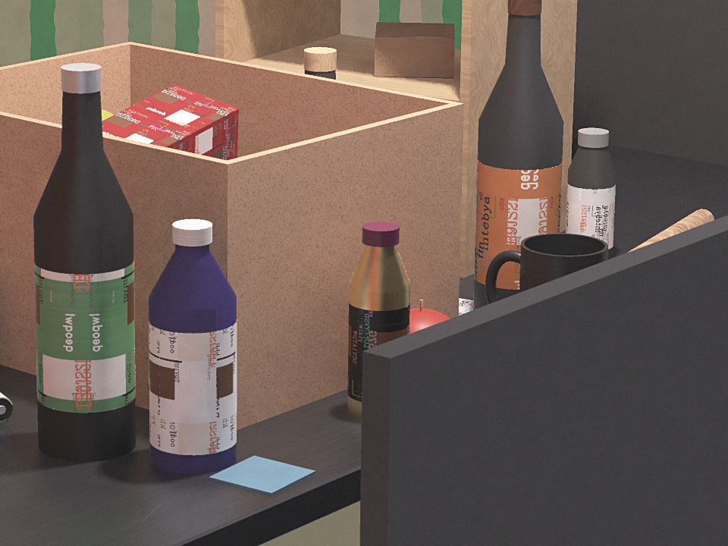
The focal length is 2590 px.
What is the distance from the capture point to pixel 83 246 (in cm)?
194.1

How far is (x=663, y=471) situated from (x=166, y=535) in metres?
0.369

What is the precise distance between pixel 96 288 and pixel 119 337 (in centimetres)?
4.6

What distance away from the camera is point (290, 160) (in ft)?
6.731

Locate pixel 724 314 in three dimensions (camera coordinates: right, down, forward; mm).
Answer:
(242, 28, 1740)

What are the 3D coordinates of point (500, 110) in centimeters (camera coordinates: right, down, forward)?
(12.0, -14.4, 228.3)

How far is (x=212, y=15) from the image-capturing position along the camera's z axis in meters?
5.286

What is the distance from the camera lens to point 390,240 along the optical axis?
81.05 inches

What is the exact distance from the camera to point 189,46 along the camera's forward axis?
207.91 inches

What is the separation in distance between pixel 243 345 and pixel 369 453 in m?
0.590

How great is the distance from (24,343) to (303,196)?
292mm

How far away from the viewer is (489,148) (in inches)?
90.24

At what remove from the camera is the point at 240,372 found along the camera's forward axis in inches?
80.85

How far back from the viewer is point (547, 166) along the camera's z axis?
2290 millimetres

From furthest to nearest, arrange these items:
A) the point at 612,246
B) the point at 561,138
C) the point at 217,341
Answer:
the point at 612,246 → the point at 561,138 → the point at 217,341

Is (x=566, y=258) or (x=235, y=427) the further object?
(x=566, y=258)
